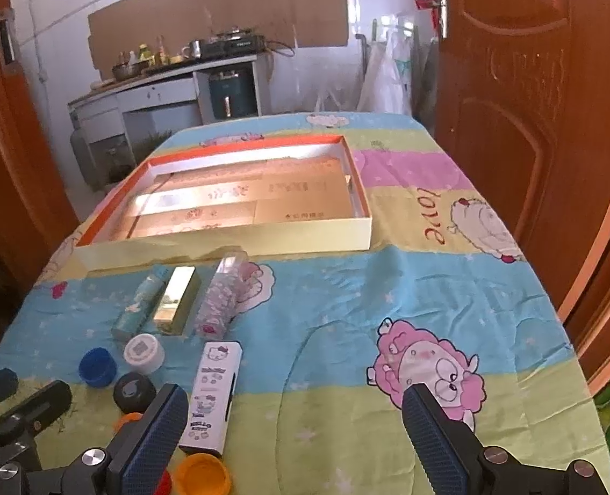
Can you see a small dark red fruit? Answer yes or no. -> No.
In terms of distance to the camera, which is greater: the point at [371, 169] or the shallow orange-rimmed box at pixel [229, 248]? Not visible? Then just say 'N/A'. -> The point at [371, 169], by depth.
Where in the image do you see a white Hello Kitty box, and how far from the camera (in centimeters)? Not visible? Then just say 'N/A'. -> [213, 399], 17.6 cm
